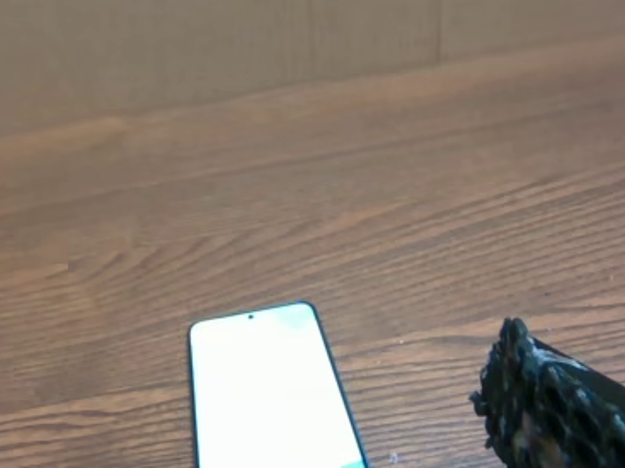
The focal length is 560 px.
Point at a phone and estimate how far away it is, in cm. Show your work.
Location: (271, 405)
Opposite edges: (193, 392), (339, 384)
Apparent size = √((339 − 193)² + (392 − 384)²) = 146 px
True size ≈ 7.5 cm
Depth = focal length × true size / apparent size = 560 × 7.5 / 146 = 28.8 cm
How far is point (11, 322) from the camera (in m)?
0.35
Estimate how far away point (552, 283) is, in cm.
32.5
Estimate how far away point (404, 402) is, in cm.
27.1
